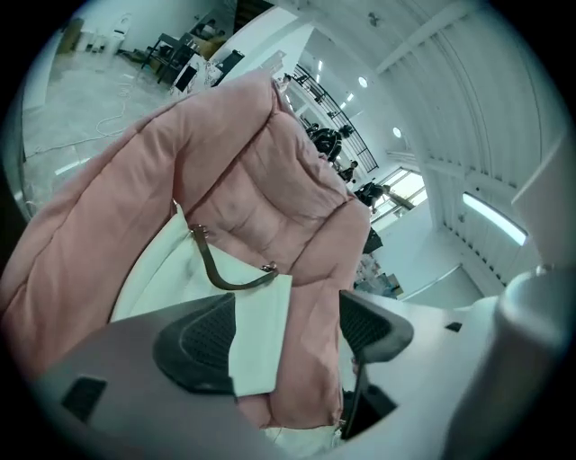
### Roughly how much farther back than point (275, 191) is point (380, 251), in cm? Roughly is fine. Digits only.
316

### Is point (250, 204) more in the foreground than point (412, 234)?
yes

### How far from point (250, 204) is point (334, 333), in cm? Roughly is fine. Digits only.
42

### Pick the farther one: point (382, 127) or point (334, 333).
point (382, 127)

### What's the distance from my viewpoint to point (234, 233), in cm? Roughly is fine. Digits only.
36

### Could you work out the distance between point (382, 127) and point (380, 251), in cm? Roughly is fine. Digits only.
472

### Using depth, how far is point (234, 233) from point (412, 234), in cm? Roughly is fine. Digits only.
451

